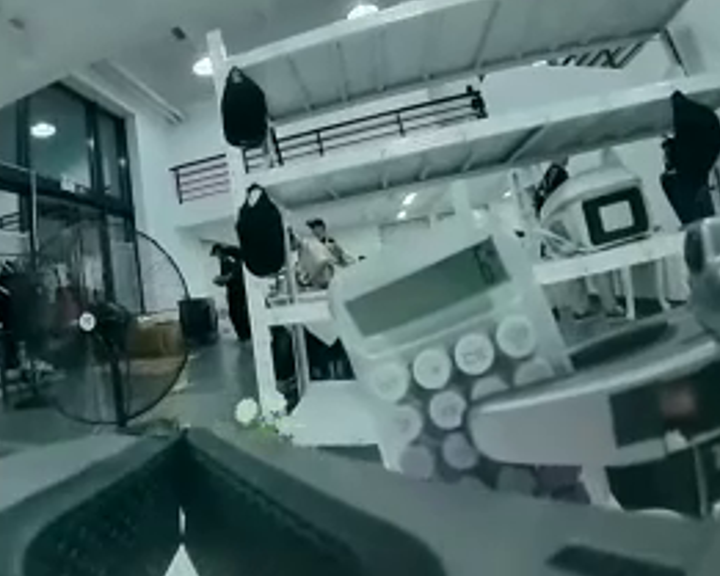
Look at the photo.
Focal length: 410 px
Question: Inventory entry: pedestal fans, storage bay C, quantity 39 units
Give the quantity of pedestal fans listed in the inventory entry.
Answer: 39 units

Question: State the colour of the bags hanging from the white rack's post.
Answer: The hanging bags are black.

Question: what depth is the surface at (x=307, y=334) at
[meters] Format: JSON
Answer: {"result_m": 2.25}

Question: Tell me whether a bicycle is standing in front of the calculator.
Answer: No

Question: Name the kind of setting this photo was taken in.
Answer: A large indoor workspace

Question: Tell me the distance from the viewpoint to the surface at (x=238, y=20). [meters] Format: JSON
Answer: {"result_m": 5.03}

